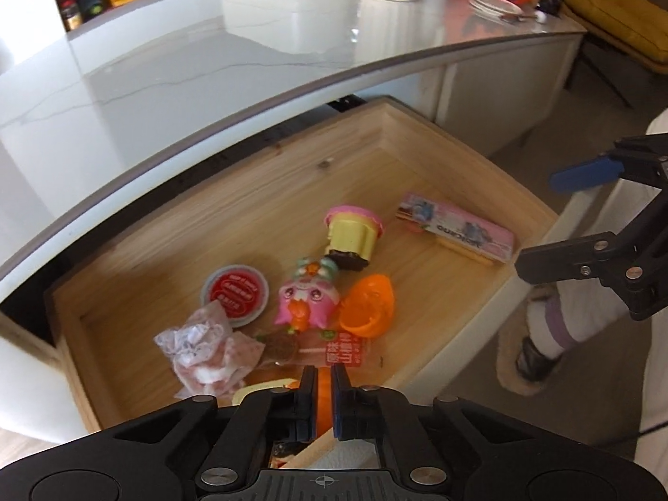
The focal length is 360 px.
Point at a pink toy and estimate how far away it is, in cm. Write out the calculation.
Location: (310, 298)
Edge pixels: (304, 331), (314, 261)
Apparent span = sqrt((314 - 304)^2 + (331 - 261)^2) = 71 px
Physical span: about 6.4 cm
Distance = focal length * physical span / apparent span = 360 * 6.4 / 71 = 32.5 cm
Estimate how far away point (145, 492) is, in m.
0.056
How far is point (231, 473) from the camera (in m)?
0.064
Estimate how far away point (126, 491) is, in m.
0.056
